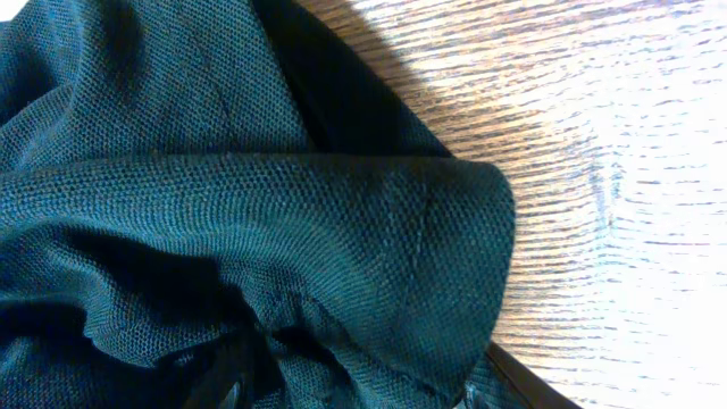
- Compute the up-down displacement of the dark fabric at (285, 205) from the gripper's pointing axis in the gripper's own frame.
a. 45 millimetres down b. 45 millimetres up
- b
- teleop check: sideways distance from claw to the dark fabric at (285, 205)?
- 12 millimetres left.
